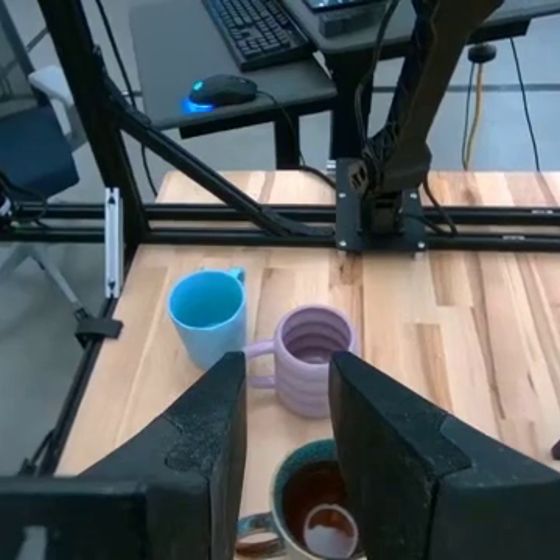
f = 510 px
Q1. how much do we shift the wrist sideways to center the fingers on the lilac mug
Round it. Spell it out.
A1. Right: seven centimetres

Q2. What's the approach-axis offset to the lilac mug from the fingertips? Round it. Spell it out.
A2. Thirty-nine centimetres

